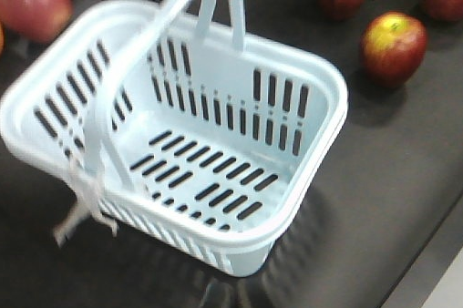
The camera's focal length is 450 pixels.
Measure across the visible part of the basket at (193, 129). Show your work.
True size ≈ 27.8 cm
Endpoints: (4, 95), (325, 154)
Size in pixels = √((325 - 4)² + (154 - 95)²) = 326 px
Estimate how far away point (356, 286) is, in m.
0.44
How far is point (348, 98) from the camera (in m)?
0.55
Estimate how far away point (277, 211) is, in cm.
32.7
